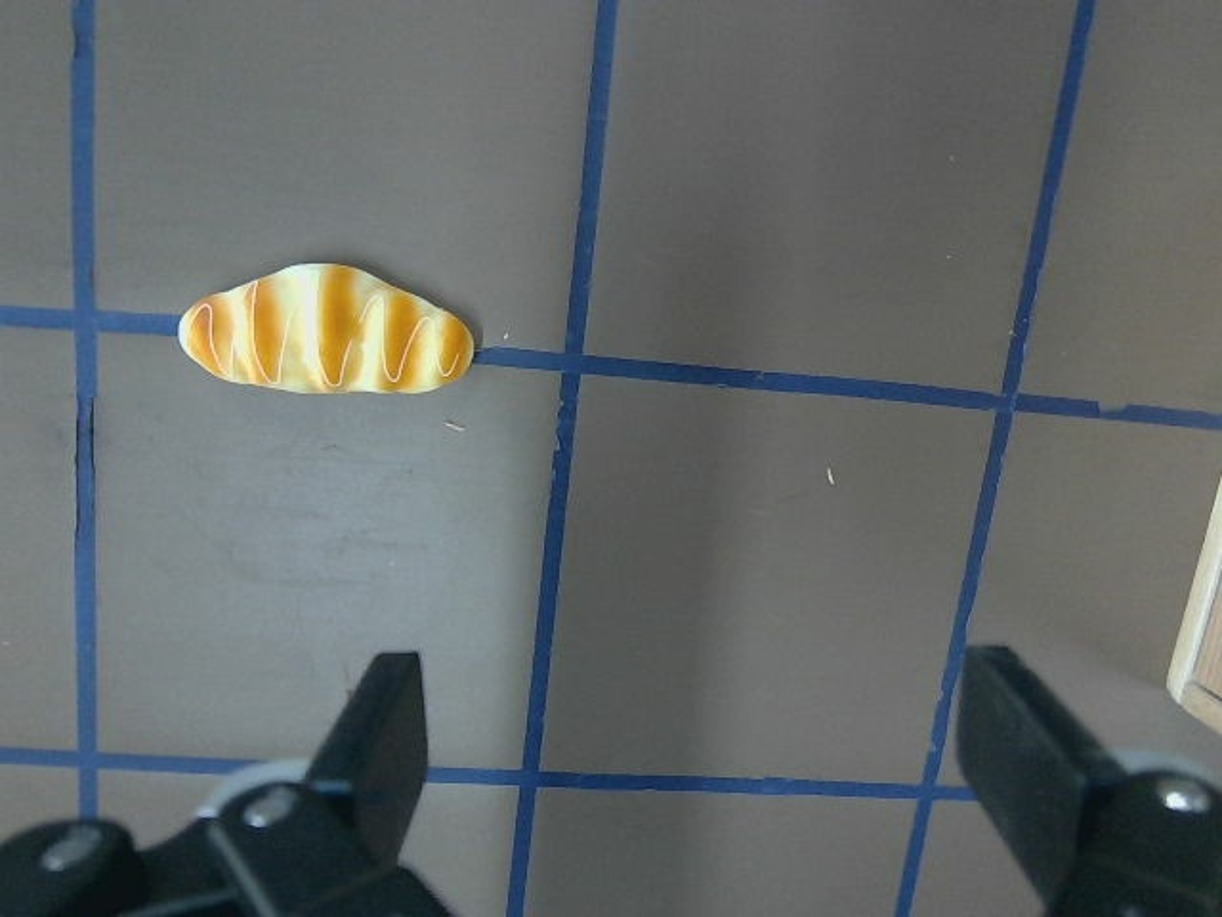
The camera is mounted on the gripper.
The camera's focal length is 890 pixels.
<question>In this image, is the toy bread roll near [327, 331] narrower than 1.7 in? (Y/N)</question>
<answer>N</answer>
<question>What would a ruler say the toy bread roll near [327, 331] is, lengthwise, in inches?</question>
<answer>5.2 in</answer>
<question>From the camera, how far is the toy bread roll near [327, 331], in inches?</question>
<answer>16.2 in</answer>
